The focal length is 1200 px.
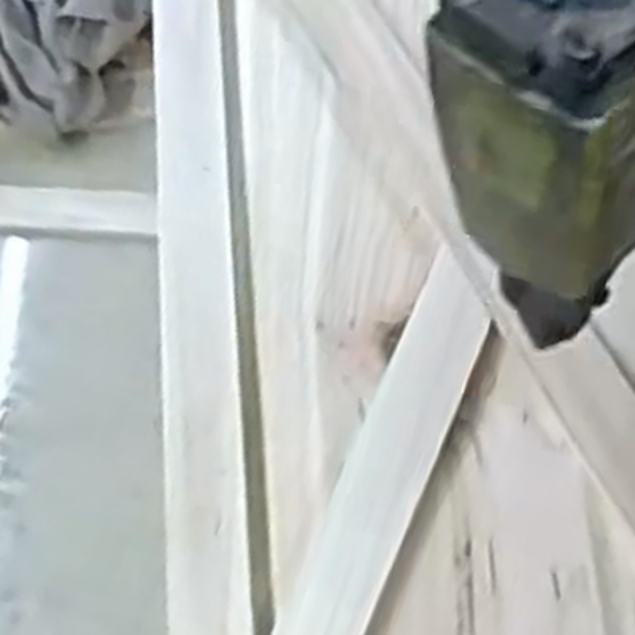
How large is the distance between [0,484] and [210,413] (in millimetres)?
290

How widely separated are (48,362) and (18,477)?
0.066 metres

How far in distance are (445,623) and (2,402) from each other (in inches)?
14.13

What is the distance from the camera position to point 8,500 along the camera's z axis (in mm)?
665

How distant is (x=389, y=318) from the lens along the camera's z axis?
1.420 ft

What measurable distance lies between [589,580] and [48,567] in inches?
13.61

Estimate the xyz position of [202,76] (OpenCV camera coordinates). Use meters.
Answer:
(-0.046, -0.095, 0.474)

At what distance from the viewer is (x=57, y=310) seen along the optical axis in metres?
0.707

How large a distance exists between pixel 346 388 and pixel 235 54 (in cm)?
15.2

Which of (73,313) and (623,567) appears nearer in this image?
(623,567)

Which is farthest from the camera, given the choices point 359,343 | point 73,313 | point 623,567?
point 73,313

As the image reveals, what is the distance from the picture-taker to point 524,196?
0.268 m

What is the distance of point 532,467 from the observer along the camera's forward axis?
1.342 ft

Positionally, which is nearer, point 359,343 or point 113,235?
point 359,343

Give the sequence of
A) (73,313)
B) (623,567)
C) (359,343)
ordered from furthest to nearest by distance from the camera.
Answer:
(73,313) → (359,343) → (623,567)

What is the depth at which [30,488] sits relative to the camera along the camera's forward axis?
668mm

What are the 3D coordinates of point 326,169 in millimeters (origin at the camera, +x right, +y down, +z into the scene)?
(3, -57, 463)

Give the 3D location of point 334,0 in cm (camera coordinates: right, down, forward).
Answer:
(0.7, -12.9, 48.3)

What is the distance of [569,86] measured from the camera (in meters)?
0.231

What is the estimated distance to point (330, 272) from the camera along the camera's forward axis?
0.445 meters

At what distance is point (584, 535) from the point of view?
1.307 ft

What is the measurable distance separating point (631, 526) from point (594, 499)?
15 mm
